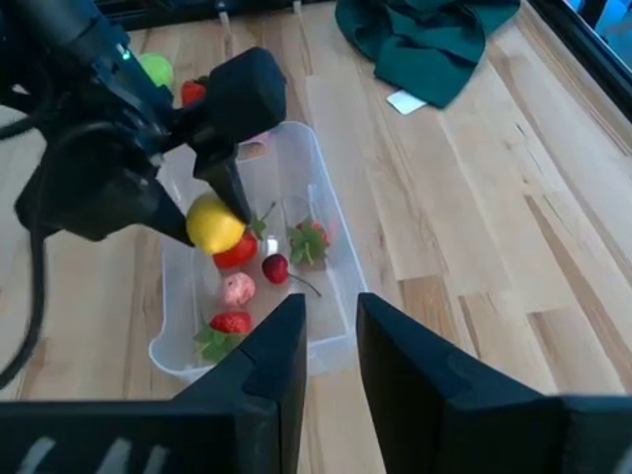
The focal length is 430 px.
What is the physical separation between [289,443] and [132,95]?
0.20m

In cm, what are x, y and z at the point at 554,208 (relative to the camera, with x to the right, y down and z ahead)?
(21.8, -2.6, 40.0)

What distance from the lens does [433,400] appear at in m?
0.06

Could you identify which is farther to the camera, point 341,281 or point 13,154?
point 13,154

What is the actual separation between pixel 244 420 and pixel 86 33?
0.730 ft

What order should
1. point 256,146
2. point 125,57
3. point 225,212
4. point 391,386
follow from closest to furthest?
point 391,386, point 125,57, point 225,212, point 256,146

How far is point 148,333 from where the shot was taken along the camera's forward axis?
1.143 ft

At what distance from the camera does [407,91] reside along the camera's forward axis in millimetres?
504

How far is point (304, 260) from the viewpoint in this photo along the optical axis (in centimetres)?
38.1

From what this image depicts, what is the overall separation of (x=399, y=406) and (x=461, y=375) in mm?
16

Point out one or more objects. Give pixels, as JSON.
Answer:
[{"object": "clear tupperware", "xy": [320, 178]}]

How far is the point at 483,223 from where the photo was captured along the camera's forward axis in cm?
39.5

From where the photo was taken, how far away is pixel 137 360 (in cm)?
33.6

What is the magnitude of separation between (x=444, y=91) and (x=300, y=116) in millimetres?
167

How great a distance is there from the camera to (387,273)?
1.215ft

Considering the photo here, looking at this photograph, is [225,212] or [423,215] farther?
[423,215]

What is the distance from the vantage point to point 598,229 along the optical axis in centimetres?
38.5

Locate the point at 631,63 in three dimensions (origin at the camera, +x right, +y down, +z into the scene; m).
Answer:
(1.490, -0.820, 2.088)
